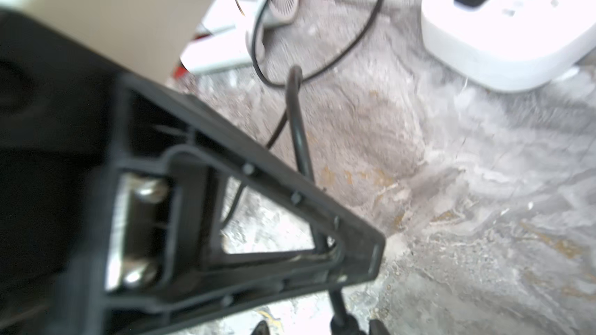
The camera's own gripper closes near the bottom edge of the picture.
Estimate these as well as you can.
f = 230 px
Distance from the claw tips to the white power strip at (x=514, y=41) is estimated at 17.0 centimeters.
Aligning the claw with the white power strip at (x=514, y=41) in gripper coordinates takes 10.4 centimeters right and 10.3 centimeters up.
